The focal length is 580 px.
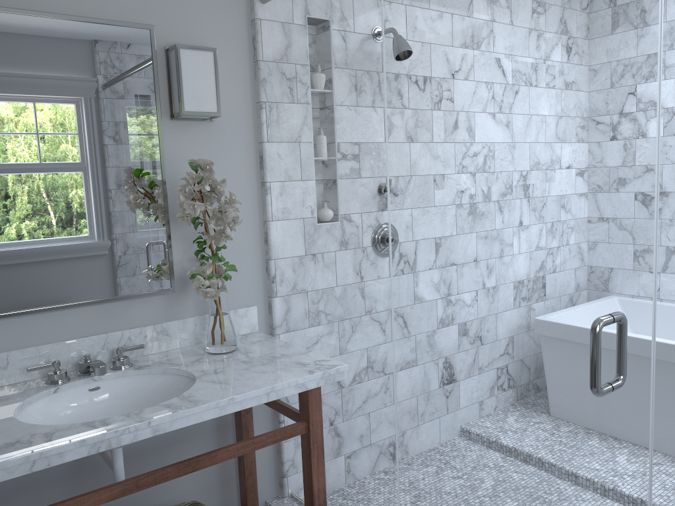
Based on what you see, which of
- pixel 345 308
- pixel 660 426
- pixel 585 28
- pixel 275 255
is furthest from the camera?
pixel 585 28

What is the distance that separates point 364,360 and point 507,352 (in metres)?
1.11

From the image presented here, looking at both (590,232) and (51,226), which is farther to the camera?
(590,232)

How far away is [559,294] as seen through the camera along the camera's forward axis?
485 cm

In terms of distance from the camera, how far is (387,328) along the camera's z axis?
4.45 metres

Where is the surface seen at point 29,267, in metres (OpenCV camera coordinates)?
(-1.01, 0.05, 1.92)

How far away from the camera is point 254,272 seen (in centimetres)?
245

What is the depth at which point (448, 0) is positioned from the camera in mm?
5538

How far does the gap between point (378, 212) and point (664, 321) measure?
2.37 m

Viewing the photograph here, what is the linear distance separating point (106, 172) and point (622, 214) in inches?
174

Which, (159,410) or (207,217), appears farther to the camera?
(207,217)

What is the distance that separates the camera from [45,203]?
6.35 ft

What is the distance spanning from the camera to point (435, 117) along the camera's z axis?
5187 millimetres

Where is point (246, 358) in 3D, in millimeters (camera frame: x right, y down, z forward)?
(-326, 377, 2084)

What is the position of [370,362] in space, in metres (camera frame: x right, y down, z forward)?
(0.25, 0.82, 4.39)

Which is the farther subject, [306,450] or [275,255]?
[275,255]

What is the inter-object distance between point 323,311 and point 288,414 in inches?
104

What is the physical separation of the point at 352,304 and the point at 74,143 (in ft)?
9.60

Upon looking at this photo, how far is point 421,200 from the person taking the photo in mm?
4876

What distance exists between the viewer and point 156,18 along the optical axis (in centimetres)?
213

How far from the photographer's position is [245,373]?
192 cm

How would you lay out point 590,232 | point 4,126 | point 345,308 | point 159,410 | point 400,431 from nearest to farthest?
point 159,410 < point 4,126 < point 400,431 < point 345,308 < point 590,232

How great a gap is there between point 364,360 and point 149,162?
2.70m
